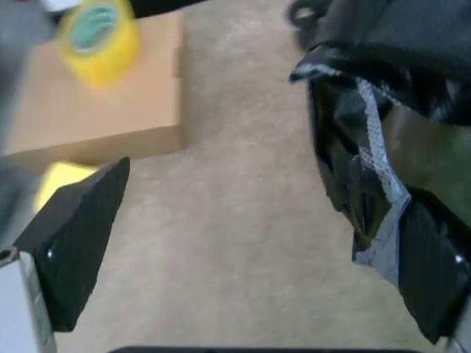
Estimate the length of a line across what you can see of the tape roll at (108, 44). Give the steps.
Physical span ≈ 12.7 cm
Edge pixels: (77, 7), (127, 67)
Span in pixels = √((127 − 77)² + (67 − 7)²) = 78 px
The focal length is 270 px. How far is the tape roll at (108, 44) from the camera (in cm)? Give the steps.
Distance from the camera = focal length × physical span ÷ span in pixels = 270 × 12.7 ÷ 78 = 44.0 cm
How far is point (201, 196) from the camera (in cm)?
40.8
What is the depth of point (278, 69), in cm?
46.7
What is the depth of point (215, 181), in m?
0.413
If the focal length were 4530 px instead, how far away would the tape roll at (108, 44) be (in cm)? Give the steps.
Distance from the camera = focal length × physical span ÷ span in pixels = 4530 × 12.7 ÷ 78 = 737.6 cm
